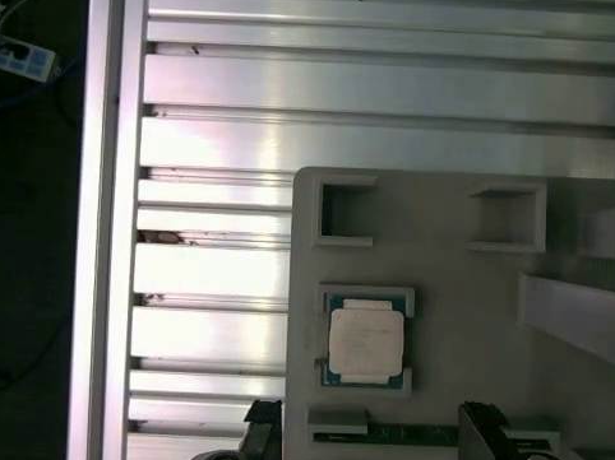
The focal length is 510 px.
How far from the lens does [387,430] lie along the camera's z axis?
0.297 m

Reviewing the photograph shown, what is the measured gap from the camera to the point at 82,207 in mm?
321

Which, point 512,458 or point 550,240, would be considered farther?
point 550,240

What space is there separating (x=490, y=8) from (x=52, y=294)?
1.138 m

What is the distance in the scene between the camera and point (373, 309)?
0.959 ft

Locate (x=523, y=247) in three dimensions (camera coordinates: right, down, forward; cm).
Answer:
(11.6, 1.0, 26.2)

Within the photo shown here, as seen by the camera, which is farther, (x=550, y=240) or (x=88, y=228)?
(x=88, y=228)

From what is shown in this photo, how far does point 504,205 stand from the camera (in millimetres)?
299

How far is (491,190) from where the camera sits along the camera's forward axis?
0.274 m

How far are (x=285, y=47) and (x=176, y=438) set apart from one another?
254mm

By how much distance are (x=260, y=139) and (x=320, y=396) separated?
0.532 feet

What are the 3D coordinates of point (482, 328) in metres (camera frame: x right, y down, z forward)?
(0.107, 0.060, 0.302)

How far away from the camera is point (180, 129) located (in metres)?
0.320

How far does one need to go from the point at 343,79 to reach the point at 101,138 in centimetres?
15.5

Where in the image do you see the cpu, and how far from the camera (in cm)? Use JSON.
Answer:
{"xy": [365, 342], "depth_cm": 29.1}

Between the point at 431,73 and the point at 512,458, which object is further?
the point at 431,73

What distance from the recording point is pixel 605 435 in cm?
29.7

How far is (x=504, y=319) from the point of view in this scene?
301 mm
